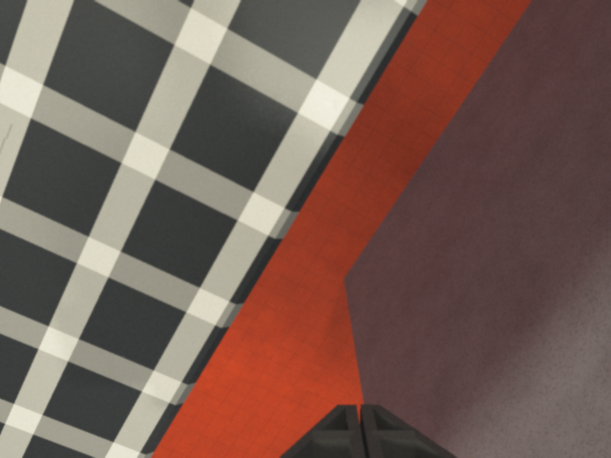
Which object lies further away from the lens, pixel (477, 123) or pixel (77, 265)? Answer: pixel (477, 123)
How far into the scene is pixel (463, 404), counting from the camera, in meters? A rough figure will do. Answer: 0.58
Is the separation between pixel (33, 39) and the camera under 0.06 meters? Answer: No
